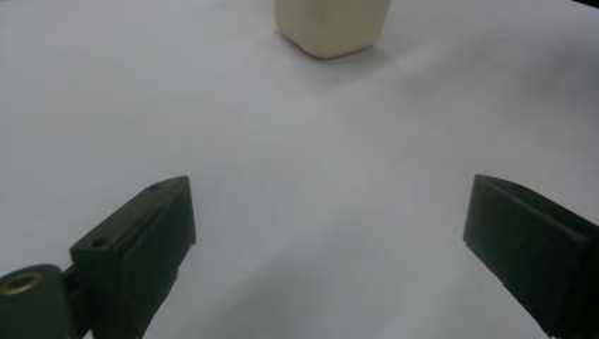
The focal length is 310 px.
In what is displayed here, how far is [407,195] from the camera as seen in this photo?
17.8cm

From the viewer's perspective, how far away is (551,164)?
0.207 metres

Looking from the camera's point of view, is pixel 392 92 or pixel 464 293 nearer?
pixel 464 293

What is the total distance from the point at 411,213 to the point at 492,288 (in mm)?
51

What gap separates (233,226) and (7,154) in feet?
0.448

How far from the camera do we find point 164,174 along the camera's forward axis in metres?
0.172

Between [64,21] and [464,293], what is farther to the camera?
[64,21]

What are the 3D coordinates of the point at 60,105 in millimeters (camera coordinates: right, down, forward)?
(-158, -43, 200)

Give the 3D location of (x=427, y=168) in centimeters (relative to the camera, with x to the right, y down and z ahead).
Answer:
(8.1, -0.1, 19.3)

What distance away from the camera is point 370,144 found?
0.667ft

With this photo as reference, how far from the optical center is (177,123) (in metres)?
0.199

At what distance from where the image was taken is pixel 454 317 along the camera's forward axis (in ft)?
0.447

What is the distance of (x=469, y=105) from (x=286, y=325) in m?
0.216

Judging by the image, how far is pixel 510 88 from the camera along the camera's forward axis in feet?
0.871

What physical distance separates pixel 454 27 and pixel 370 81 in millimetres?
165

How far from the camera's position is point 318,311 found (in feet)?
0.435

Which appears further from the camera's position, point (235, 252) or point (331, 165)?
point (331, 165)

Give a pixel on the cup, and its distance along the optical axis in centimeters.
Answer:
(332, 24), 23.5 centimeters
